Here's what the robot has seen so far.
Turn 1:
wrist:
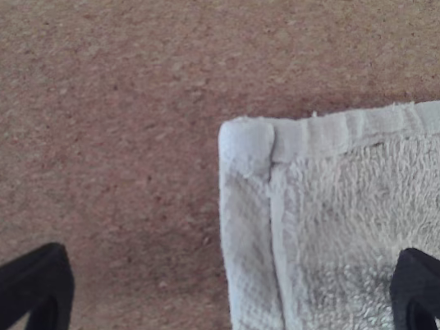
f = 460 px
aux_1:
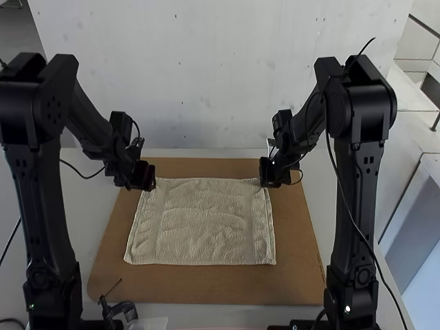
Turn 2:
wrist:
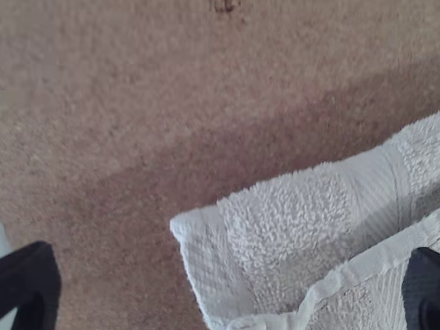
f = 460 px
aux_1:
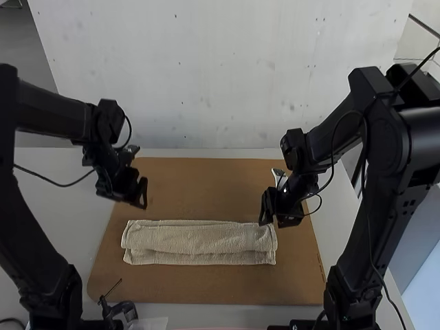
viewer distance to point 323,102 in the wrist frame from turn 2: 17cm
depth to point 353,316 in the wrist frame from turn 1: 11cm
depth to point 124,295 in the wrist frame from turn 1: 11cm
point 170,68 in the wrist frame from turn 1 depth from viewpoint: 12cm
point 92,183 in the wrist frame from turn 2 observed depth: 17cm
